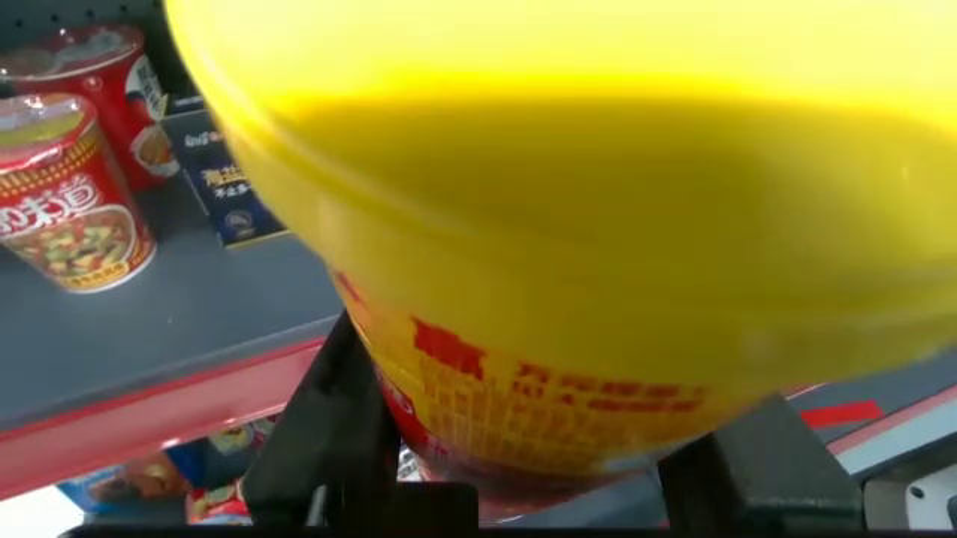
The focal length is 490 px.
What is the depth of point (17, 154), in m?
0.253
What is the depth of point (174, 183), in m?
0.399
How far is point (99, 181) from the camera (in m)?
0.288
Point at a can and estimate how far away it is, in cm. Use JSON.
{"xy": [75, 230], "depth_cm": 28.7}
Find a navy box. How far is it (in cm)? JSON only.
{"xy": [244, 221], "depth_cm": 33.7}
